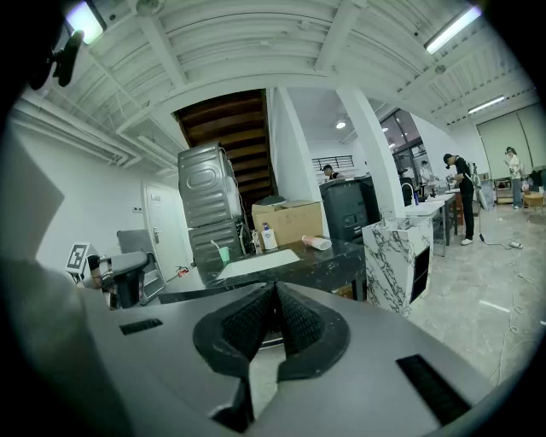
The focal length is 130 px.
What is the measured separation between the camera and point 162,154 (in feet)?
5.740

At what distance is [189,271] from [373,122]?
231.3 cm

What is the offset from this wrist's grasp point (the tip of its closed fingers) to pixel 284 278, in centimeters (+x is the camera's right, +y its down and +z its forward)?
(4.5, 18.4, 37.6)

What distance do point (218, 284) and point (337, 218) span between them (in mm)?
1318

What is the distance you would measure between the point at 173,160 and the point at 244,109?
1.739m

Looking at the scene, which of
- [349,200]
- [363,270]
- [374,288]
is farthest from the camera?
[349,200]

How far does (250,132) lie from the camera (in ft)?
6.051

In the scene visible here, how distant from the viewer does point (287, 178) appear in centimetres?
200.7

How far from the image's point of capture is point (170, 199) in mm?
2769

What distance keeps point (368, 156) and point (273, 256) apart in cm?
158.3

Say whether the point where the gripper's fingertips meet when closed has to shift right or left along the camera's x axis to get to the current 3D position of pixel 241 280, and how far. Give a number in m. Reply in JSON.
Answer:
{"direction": "left", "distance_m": 0.133}

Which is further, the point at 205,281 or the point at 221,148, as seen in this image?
the point at 221,148

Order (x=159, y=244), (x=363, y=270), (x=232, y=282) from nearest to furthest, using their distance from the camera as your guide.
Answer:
(x=232, y=282)
(x=363, y=270)
(x=159, y=244)

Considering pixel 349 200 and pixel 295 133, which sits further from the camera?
pixel 349 200

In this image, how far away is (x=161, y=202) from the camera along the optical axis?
2414 mm

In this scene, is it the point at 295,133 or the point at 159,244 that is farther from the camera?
the point at 159,244

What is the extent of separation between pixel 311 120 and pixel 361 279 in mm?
5785

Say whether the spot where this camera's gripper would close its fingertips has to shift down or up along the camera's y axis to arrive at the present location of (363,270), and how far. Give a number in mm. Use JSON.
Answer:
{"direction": "down", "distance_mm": 202}

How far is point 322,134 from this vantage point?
5104 millimetres

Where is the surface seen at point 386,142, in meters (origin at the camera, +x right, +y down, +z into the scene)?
(1.292, -0.892, 1.086)

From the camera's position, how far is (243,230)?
1.311m

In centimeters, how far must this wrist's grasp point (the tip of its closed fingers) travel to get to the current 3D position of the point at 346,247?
59.3

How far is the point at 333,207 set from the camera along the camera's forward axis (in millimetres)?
1386

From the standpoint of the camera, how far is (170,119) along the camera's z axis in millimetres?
1178

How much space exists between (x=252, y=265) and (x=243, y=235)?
633mm

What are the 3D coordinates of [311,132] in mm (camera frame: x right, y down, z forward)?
(1662, -3875, 5058)

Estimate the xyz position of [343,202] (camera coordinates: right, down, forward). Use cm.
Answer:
(77.7, -18.2, 135.7)
